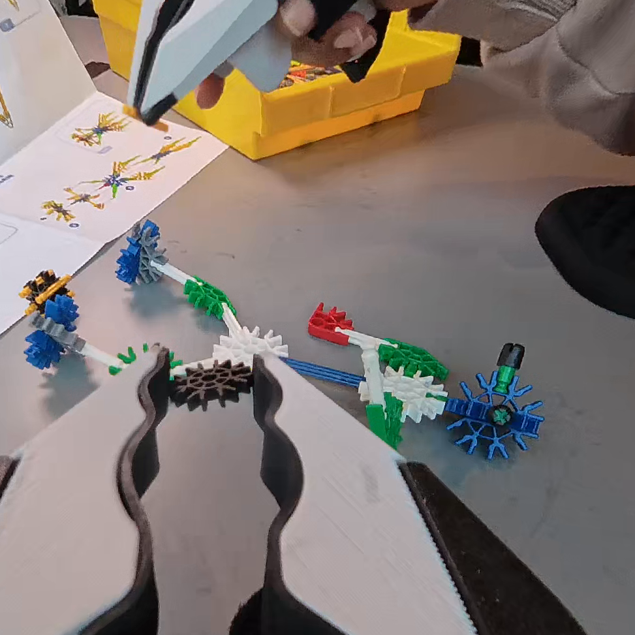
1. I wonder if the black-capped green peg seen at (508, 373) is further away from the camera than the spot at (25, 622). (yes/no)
yes
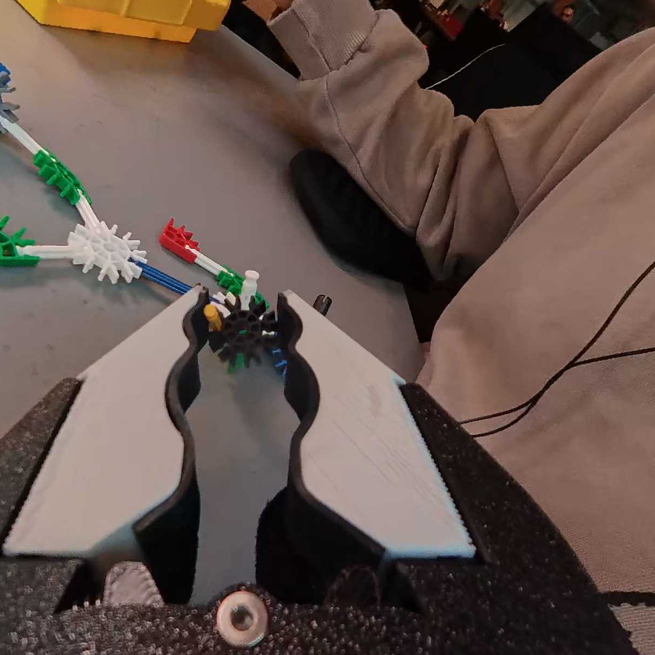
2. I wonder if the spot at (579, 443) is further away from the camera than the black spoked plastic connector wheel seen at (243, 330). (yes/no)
yes
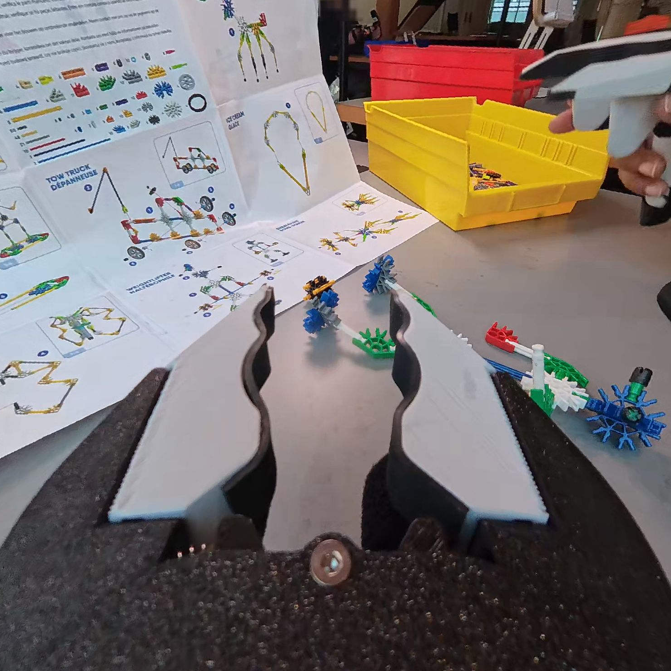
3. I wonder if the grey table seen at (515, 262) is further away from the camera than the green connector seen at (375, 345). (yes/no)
yes
